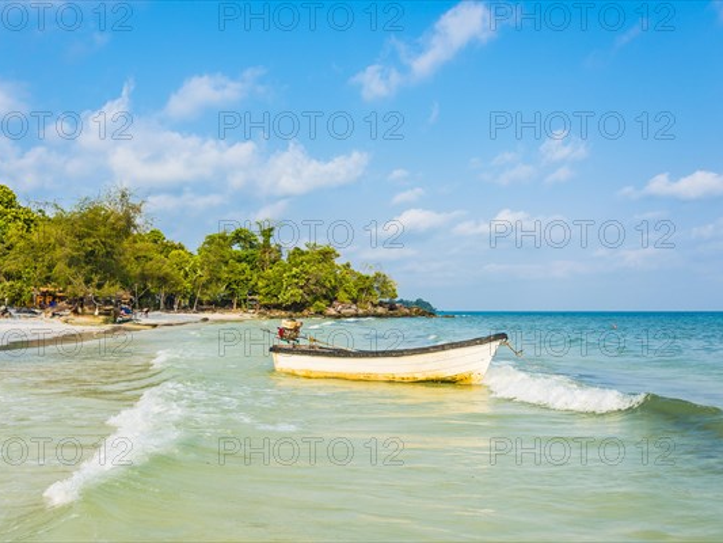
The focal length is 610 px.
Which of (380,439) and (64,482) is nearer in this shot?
(64,482)

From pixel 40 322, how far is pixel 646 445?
4106cm

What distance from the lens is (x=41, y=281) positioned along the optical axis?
4730 cm

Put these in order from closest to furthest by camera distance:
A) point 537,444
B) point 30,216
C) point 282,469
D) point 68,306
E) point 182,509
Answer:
point 182,509
point 282,469
point 537,444
point 68,306
point 30,216

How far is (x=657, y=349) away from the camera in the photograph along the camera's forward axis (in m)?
35.0

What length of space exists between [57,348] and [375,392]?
18442 mm

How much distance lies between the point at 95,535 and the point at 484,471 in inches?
185

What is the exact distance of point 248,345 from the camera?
3225cm

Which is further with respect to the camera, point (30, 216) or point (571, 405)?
point (30, 216)

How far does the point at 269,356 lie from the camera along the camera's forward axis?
2625 centimetres

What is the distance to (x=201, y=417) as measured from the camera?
37.7 ft

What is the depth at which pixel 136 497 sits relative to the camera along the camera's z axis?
6398mm

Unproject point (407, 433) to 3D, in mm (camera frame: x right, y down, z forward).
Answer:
(780, 2749, 10303)

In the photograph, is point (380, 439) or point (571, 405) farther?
point (571, 405)

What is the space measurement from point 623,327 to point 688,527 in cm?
7468

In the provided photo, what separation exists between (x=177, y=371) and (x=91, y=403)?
6.61 meters

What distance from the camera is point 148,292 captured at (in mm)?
76616

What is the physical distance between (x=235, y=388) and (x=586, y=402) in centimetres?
866

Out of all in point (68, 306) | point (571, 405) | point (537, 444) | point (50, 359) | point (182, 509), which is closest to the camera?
point (182, 509)

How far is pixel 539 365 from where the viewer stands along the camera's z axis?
82.4 ft

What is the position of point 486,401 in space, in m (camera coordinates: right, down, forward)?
(2.93, 3.05, 14.32)

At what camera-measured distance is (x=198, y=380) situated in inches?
674

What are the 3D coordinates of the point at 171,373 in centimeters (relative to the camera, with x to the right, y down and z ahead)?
(-582, 314, 1850)
